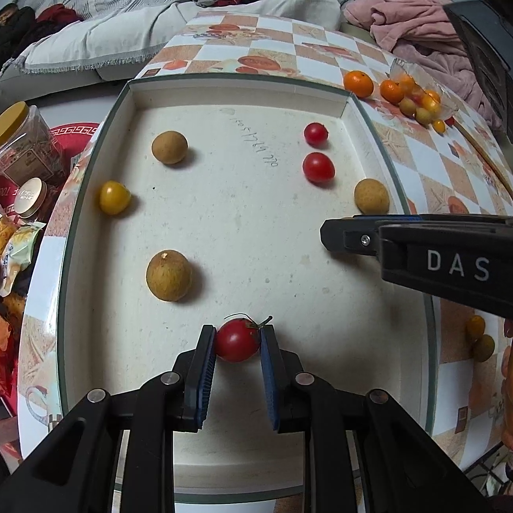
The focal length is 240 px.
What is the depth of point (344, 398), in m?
0.07
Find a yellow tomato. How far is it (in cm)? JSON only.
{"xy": [113, 197], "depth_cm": 13.3}
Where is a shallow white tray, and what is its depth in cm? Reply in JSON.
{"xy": [236, 88], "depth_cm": 17.3}
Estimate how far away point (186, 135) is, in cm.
17.1
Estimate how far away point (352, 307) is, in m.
0.14
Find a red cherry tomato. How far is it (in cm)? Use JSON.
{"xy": [237, 341], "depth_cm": 11.0}
